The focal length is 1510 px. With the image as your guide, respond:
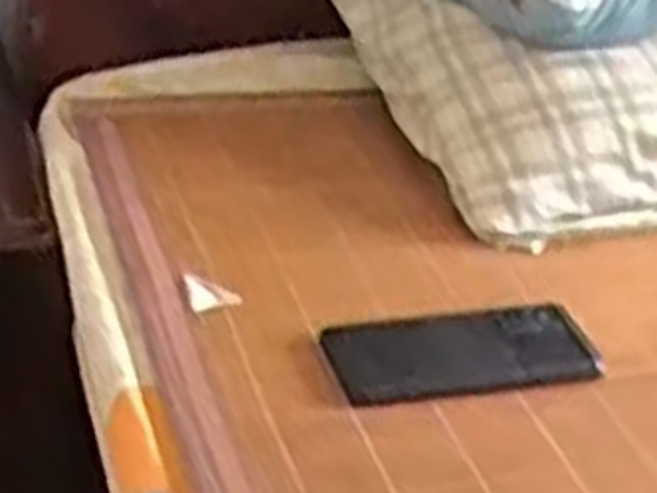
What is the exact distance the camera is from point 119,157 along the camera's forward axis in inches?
42.38

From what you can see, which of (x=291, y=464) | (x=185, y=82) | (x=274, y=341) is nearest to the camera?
(x=291, y=464)

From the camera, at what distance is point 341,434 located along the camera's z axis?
0.859 metres

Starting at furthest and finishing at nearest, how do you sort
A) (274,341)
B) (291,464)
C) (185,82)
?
1. (185,82)
2. (274,341)
3. (291,464)

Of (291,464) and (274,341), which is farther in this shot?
(274,341)

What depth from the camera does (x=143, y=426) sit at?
0.848 metres

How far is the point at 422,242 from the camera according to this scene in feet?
3.423

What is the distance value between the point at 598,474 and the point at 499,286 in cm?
19.5

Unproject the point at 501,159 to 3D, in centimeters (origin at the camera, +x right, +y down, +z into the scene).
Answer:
(12.0, -6.1, 105.7)

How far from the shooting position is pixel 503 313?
96.8cm

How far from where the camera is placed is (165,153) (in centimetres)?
108.7

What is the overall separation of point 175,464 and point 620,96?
0.443 metres

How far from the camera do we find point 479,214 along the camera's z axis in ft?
3.439

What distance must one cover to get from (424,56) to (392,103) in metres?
0.044

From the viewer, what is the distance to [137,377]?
879mm

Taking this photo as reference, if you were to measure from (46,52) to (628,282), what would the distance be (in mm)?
579

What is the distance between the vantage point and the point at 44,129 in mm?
1117

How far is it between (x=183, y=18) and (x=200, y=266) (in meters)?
0.372

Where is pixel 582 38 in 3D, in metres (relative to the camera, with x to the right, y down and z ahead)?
(0.182, -0.149, 1.087)

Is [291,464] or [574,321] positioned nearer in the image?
[291,464]

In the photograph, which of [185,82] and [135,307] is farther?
[185,82]

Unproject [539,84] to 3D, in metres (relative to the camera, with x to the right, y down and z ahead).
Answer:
(0.149, -0.115, 1.070)

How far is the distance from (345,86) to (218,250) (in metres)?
0.289
